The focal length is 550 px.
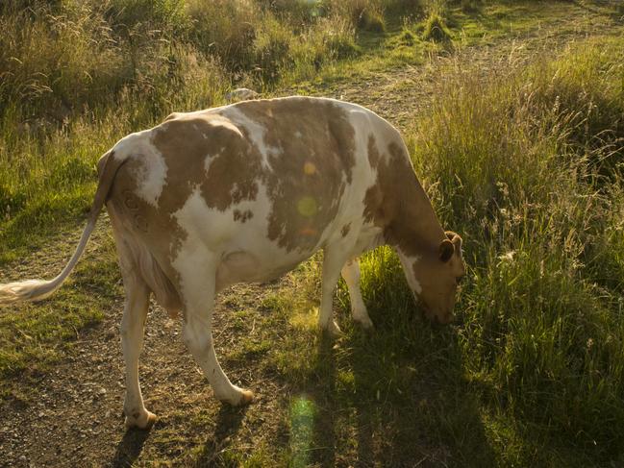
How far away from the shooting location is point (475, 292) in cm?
422

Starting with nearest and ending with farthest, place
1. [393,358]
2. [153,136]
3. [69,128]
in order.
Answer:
1. [153,136]
2. [393,358]
3. [69,128]

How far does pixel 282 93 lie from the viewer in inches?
353

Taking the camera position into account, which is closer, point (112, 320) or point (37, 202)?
point (112, 320)

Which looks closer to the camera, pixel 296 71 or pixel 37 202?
pixel 37 202

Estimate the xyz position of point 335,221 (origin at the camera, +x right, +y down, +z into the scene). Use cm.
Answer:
(16, -8, 370)

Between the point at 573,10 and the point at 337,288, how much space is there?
11.9 meters

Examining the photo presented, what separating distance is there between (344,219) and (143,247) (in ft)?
4.42

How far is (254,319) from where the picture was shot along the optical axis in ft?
14.5

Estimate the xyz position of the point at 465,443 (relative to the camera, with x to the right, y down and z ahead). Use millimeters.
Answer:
(917, 1249, 3286)

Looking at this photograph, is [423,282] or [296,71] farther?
[296,71]

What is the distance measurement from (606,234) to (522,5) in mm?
11264

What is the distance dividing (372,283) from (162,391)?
1.80 metres

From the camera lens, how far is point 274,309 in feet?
14.8

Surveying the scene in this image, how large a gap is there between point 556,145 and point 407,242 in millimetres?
2217

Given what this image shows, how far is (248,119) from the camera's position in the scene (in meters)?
3.34

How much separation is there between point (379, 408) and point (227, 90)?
6277 millimetres

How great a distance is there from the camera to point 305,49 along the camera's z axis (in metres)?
10.6

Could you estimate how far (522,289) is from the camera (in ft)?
13.1

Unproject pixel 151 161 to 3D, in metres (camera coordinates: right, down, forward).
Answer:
(-0.85, -0.38, 2.91)

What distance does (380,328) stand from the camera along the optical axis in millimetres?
4199

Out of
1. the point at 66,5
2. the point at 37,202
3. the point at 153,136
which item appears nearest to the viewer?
the point at 153,136

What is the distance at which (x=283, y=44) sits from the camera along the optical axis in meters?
10.8
